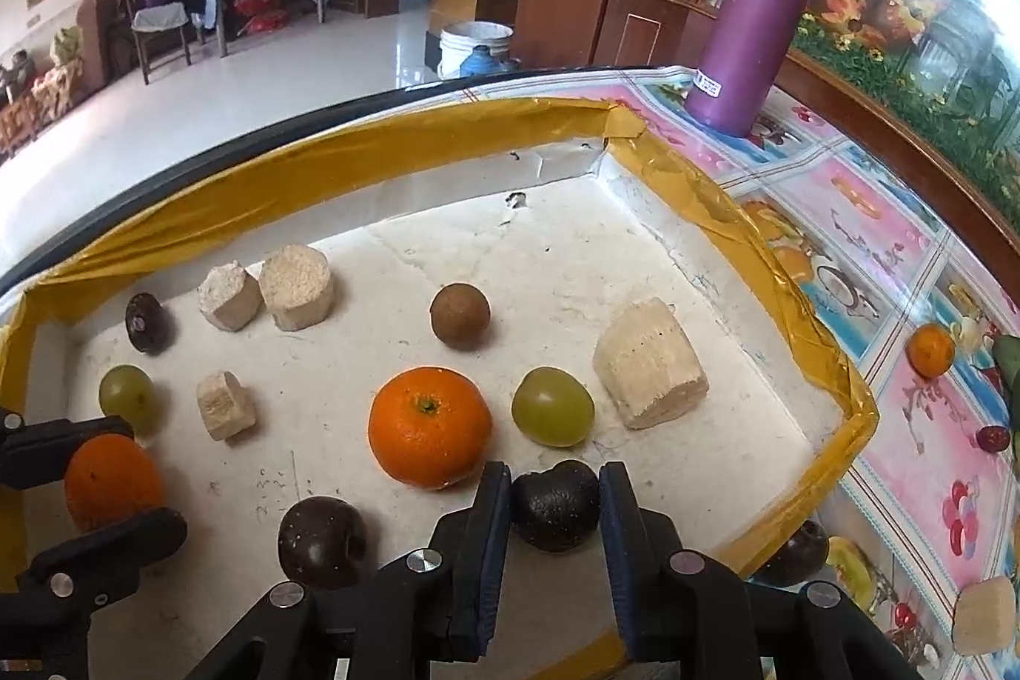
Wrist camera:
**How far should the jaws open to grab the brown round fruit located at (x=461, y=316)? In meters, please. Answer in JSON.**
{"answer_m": 0.021}

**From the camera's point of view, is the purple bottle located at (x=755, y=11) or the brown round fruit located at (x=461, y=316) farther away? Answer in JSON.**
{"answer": "purple bottle"}

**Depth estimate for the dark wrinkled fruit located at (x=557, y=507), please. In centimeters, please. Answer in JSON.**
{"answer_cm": 11.4}

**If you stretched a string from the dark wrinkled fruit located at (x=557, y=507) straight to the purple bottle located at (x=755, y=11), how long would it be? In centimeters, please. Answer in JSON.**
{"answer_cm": 35.5}

